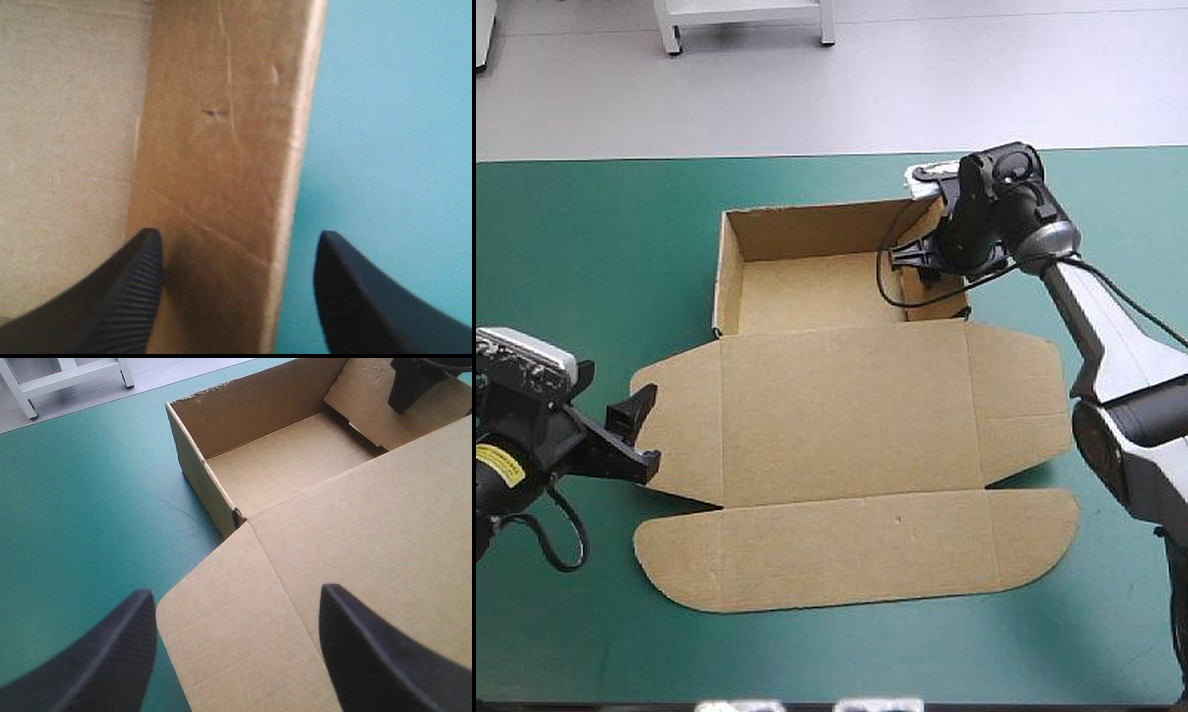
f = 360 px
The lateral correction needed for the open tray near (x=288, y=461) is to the right.
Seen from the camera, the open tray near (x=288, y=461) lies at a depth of 0.464 metres.
